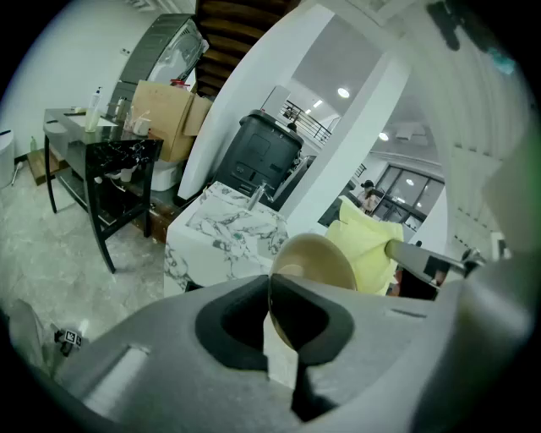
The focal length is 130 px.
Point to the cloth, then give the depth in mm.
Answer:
(368, 246), 150 mm

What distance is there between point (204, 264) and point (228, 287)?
313 mm

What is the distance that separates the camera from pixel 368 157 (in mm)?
5976

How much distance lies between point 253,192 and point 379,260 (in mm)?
1061

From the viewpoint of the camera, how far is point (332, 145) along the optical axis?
2.483 ft

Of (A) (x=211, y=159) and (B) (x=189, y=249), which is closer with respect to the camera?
(B) (x=189, y=249)

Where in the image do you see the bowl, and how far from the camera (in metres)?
(317, 265), 0.144 metres

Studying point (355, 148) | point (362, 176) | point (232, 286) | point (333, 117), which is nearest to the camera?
point (232, 286)

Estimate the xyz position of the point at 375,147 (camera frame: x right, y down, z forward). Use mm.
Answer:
(5792, -3664, 5374)

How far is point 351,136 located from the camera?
25.53 inches

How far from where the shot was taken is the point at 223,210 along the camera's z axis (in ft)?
2.075

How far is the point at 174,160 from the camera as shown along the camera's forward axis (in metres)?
0.746

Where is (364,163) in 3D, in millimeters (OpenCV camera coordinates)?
(5438, -2912, 6112)

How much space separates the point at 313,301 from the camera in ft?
0.204

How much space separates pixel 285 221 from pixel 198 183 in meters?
0.895

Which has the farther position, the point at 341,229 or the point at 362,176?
the point at 362,176

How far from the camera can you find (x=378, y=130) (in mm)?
620

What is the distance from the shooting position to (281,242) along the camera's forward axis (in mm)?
656

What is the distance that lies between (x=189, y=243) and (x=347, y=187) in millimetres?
1417
